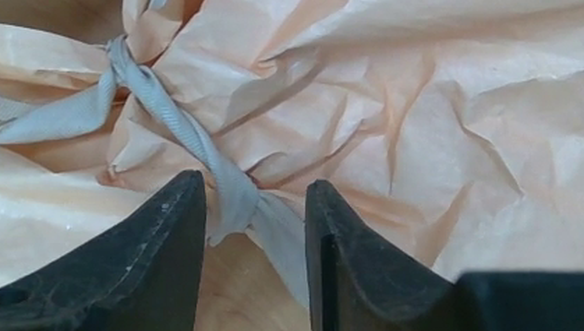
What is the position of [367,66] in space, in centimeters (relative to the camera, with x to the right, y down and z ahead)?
(2.1, -2.8, 16.5)

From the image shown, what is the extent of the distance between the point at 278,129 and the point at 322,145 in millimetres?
13

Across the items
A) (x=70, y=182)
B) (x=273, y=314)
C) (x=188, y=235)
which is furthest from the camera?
(x=273, y=314)

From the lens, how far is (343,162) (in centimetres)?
16.8

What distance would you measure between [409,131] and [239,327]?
4.00 inches

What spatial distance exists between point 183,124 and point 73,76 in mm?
36

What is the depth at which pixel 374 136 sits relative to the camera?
168 mm

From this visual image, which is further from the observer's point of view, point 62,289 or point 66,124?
point 66,124

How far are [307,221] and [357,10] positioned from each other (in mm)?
55

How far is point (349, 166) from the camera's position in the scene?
168mm

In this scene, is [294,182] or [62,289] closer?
[62,289]

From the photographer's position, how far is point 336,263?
91 mm

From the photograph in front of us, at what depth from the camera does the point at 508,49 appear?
0.16m

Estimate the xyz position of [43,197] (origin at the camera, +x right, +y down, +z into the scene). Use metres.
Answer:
(-0.062, 0.008, 0.149)

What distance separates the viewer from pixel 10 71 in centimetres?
16.0

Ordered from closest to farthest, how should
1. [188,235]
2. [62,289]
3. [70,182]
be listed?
1. [62,289]
2. [188,235]
3. [70,182]

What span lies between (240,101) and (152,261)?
0.232 feet

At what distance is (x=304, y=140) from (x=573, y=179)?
2.93 inches

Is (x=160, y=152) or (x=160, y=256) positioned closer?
(x=160, y=256)

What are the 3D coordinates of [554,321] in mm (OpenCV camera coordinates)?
(15, 9, 34)

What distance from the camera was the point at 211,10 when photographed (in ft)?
0.51

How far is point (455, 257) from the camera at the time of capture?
6.55 inches

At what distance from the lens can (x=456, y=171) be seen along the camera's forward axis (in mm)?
167
